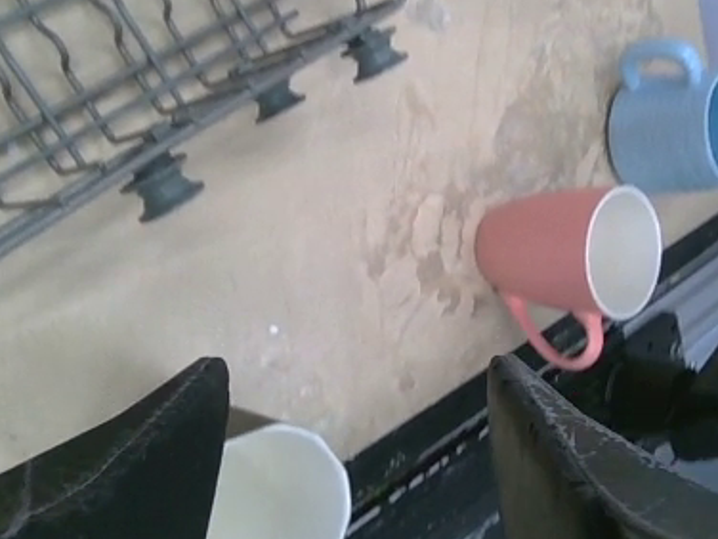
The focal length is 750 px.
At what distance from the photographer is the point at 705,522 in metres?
0.066

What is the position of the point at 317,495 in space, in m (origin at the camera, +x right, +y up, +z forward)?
(-0.018, -0.098, 0.327)

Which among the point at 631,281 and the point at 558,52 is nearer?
the point at 631,281

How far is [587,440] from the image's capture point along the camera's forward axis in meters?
0.097

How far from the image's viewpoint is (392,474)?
1.589 ft

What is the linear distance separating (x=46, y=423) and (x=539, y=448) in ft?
1.023

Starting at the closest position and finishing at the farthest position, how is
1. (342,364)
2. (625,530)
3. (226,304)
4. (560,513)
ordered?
(625,530) → (560,513) → (226,304) → (342,364)

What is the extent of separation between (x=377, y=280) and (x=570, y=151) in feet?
0.700

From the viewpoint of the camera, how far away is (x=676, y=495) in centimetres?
7.8

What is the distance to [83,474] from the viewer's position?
0.089 metres

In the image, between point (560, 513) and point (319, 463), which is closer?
point (560, 513)

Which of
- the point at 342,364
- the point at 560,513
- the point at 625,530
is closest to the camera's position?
the point at 625,530

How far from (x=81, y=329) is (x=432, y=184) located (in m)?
0.239

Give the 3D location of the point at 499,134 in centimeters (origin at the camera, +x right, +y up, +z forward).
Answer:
(10.1, 9.7, 52.8)

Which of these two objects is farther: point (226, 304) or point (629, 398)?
point (629, 398)

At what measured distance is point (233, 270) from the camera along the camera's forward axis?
410mm

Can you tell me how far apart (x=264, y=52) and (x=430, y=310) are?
0.199m

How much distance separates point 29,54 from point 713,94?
498 millimetres

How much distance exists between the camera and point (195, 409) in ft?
0.413

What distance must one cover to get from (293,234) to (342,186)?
45 millimetres

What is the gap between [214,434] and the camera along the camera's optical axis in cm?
13.9

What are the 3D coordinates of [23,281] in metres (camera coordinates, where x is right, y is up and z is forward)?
(-0.153, -0.005, 0.347)

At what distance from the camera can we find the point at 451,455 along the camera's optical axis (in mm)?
514
